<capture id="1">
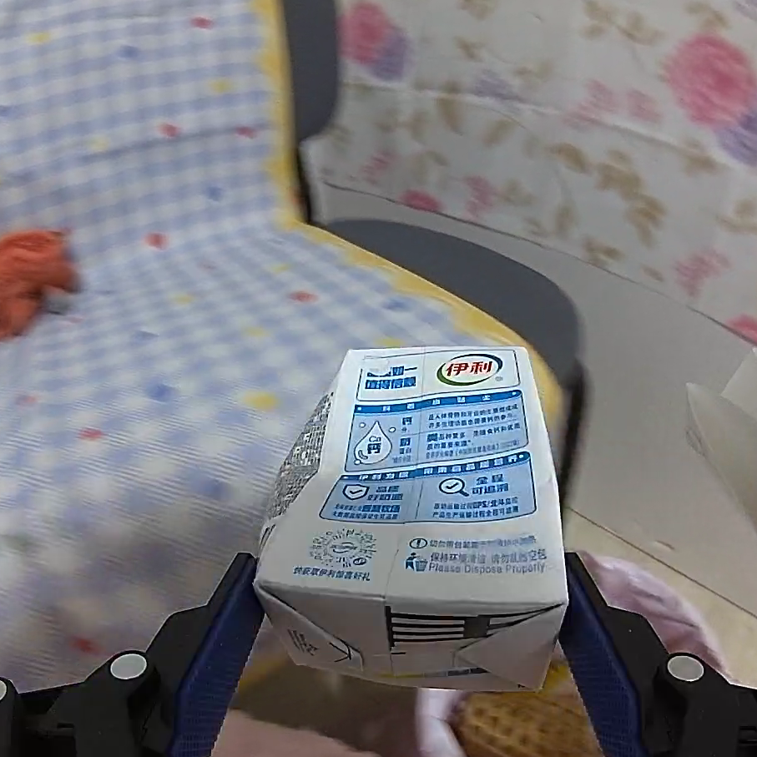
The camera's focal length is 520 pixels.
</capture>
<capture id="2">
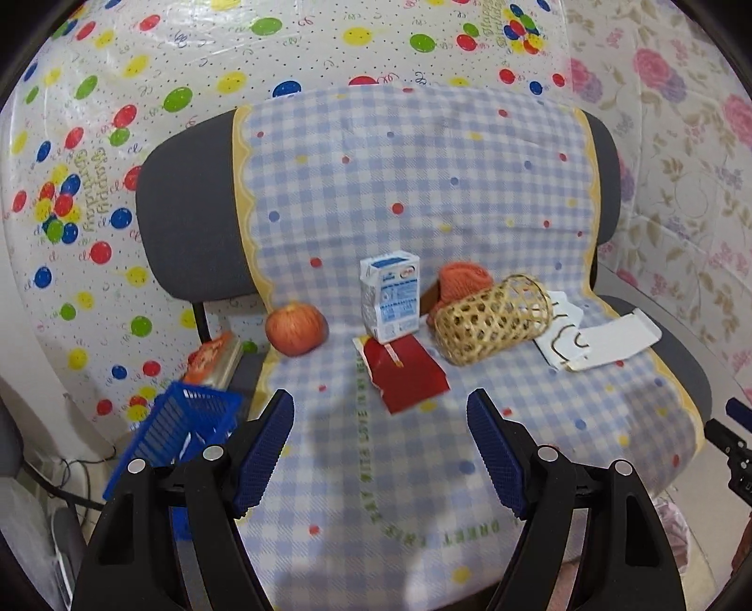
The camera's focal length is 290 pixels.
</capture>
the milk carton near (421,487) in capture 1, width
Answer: 7.0cm
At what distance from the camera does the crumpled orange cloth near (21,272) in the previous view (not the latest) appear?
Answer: 31.0cm
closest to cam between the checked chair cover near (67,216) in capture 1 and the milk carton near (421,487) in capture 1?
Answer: the milk carton
